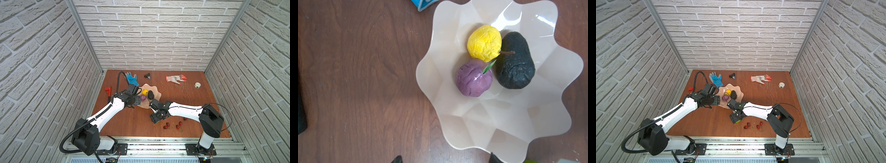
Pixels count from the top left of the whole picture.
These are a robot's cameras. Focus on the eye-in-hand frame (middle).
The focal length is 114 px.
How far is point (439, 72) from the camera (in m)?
0.19
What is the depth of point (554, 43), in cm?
20.6
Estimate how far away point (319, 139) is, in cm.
19.7
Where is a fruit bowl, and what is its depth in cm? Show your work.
Pixel: (497, 121)
Opposite edges: (481, 149), (516, 2)
Size in the image = sqrt((516 - 481)**2 + (149 - 2)**2) = 151 px
True size ~ 24.3 cm
Distance = focal length * true size / size in the image = 114 * 24.3 / 151 = 18.3 cm
